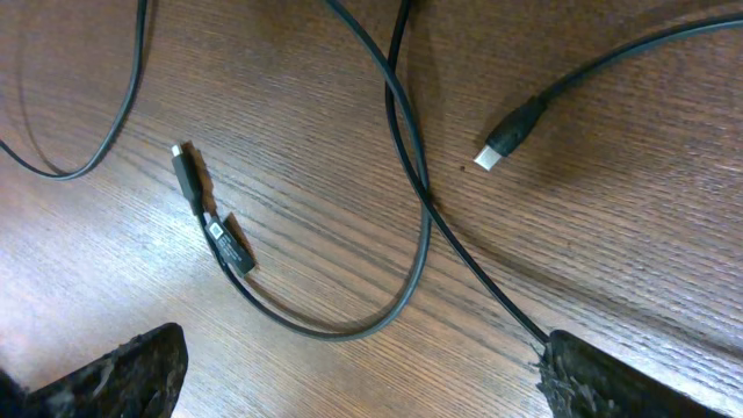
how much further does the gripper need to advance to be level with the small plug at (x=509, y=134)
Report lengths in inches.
2

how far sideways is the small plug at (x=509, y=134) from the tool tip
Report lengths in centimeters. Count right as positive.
5

